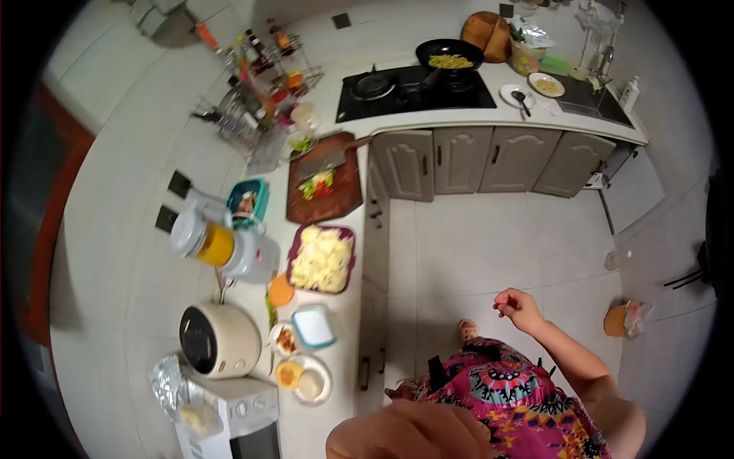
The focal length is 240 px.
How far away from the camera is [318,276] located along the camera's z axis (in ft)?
2.210

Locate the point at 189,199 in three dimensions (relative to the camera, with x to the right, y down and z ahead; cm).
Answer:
(-65.0, -10.9, 68.5)

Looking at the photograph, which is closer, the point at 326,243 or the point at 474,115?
the point at 326,243

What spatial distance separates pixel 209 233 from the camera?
55.1cm

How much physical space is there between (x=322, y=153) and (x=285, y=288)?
540 mm

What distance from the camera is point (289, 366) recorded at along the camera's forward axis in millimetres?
603

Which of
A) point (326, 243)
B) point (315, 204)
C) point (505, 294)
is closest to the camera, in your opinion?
point (505, 294)

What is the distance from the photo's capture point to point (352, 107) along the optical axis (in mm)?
1020

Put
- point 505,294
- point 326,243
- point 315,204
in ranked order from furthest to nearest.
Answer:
point 315,204, point 326,243, point 505,294

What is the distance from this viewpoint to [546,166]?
3.631 ft

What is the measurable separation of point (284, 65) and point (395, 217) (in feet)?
3.951

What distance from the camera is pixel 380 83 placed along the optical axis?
101.0cm

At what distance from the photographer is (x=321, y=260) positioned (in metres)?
0.661

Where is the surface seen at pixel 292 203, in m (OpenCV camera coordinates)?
(-0.278, -0.097, 0.855)

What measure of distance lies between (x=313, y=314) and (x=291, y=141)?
2.536ft

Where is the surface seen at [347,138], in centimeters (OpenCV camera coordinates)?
(-7.5, -37.7, 92.8)

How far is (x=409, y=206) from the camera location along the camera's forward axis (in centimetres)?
151.8

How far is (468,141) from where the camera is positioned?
1.005 metres

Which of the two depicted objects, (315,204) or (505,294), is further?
(315,204)

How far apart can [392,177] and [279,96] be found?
0.733m

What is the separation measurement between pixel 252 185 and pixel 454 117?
92.5 cm

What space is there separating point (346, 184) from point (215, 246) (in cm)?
48.0
